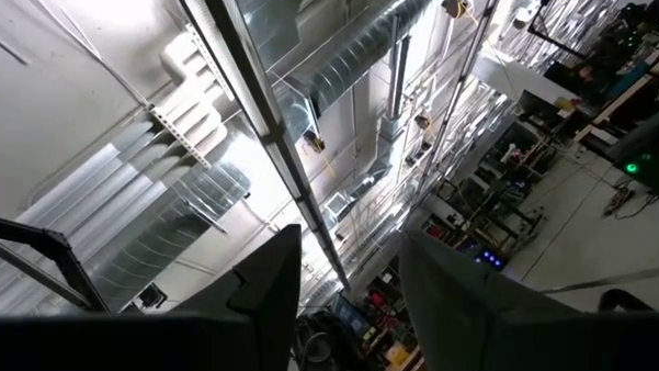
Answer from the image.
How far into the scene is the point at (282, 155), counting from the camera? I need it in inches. ~100 in
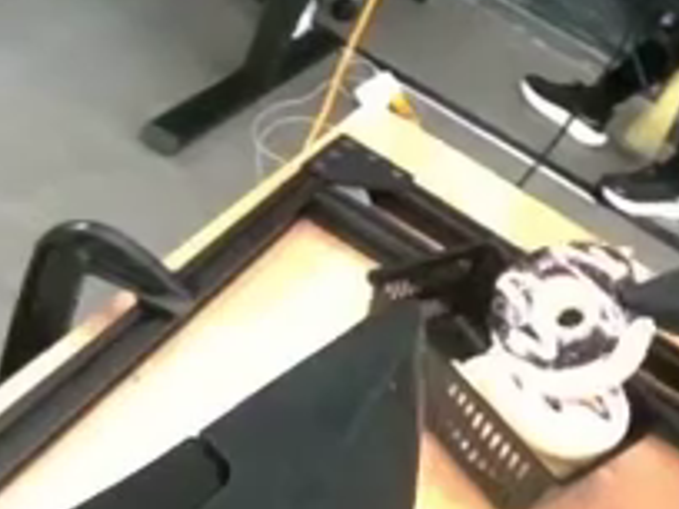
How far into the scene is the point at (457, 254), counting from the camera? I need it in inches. ~25 in
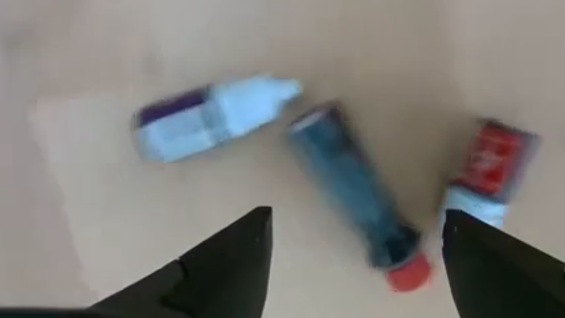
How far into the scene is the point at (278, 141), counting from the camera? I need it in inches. ~6 in
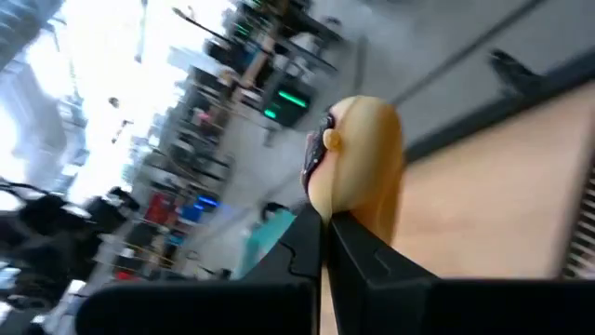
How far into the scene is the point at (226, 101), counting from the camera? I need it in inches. ~169 in
